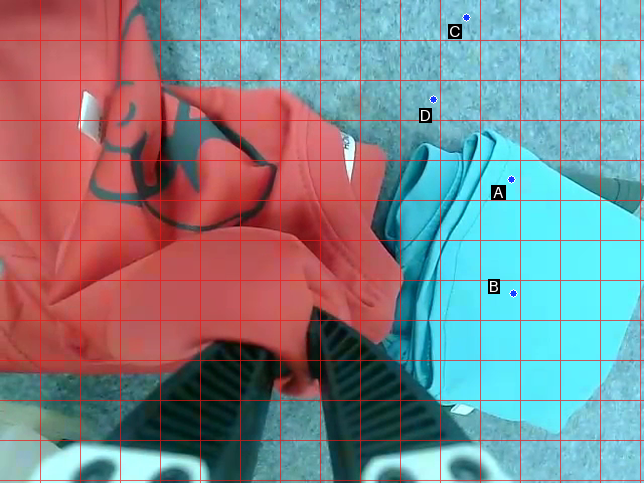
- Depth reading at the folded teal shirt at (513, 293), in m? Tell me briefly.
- Estimated at 0.255 m.
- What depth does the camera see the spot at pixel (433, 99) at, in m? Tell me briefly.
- The camera is 0.272 m from the spot at pixel (433, 99).
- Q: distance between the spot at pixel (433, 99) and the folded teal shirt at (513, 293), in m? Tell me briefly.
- ~0.123 m
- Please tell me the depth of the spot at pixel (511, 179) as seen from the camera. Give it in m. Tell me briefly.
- Looks like 0.243 m.
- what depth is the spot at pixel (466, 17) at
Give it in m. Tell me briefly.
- Approximately 0.278 m.
